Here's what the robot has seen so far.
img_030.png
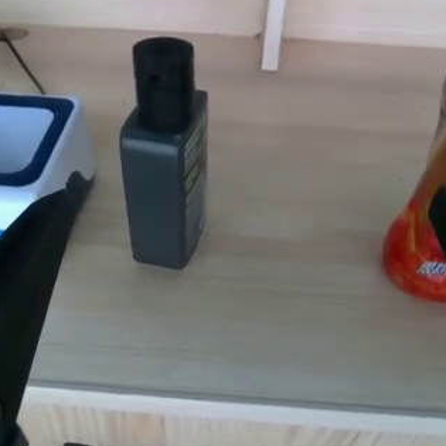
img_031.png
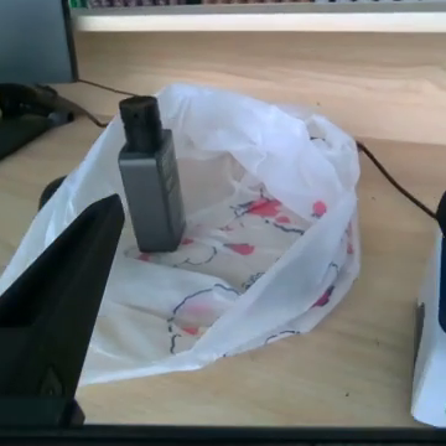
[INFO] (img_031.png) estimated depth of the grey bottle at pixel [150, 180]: 33.9 centimeters.
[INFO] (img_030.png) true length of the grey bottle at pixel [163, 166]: 14.0 centimeters.
